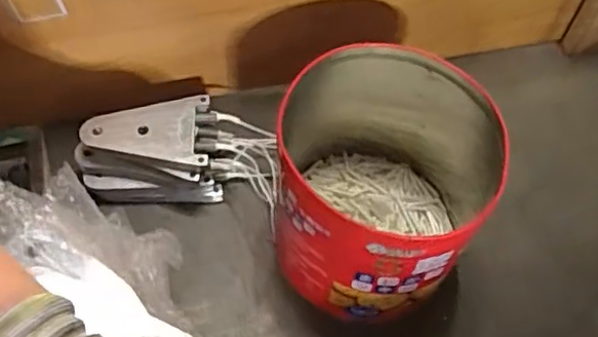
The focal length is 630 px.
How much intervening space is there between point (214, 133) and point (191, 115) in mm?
25

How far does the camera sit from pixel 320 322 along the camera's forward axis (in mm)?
503

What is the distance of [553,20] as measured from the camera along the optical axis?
0.626 metres

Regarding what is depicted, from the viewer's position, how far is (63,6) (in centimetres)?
47.1

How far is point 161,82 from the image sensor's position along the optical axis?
574 mm

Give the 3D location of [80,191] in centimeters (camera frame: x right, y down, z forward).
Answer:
(-13.7, 1.5, 39.9)

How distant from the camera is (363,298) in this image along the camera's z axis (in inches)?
17.86

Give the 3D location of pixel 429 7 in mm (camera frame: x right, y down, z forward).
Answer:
(116, -143, 564)

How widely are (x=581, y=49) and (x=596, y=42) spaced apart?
16mm

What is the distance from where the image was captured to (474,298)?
0.498 m

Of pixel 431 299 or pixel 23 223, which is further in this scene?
pixel 431 299

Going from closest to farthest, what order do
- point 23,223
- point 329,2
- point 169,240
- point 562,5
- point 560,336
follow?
point 23,223 < point 169,240 < point 560,336 < point 329,2 < point 562,5

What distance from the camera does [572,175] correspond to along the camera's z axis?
1.854 ft

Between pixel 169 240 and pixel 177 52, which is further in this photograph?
pixel 177 52

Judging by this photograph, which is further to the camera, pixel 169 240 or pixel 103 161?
pixel 103 161

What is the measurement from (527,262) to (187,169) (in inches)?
11.40

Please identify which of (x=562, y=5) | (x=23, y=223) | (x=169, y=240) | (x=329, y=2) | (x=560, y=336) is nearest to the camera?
(x=23, y=223)

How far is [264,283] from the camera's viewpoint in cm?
51.9

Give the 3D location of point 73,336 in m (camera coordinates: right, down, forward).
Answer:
(-0.096, 0.071, 0.269)

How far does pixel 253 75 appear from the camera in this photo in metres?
0.595

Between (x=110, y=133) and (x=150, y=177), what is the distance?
0.048m

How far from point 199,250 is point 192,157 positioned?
77 millimetres

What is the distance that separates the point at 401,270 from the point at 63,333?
0.218m
